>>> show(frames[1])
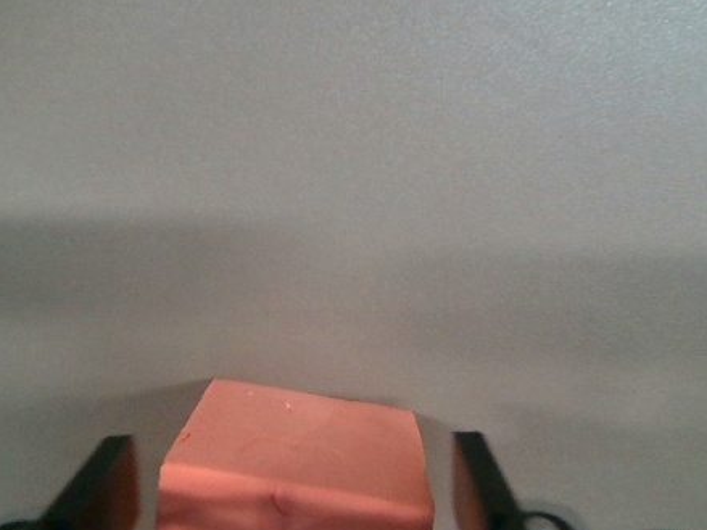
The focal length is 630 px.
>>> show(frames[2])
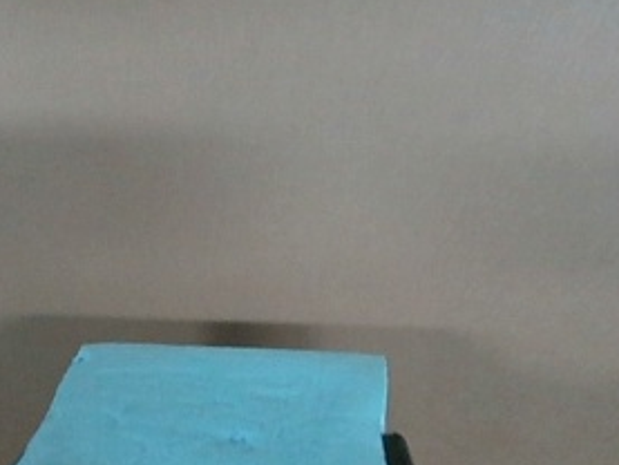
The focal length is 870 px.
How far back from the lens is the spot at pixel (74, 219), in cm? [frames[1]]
17.7 cm.
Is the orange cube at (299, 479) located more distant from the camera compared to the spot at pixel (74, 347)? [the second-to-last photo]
Nope.
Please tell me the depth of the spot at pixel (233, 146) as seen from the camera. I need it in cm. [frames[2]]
20.5 cm.
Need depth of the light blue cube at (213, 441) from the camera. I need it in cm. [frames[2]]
14.4 cm.
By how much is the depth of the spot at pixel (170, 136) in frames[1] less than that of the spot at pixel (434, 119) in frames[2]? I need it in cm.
3.3 cm.
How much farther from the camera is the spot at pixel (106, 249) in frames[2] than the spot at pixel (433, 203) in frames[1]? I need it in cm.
3.4 cm.
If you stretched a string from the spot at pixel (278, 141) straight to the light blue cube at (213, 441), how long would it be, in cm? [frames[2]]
8.3 cm.
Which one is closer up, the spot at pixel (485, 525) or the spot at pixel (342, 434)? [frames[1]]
The spot at pixel (485, 525).
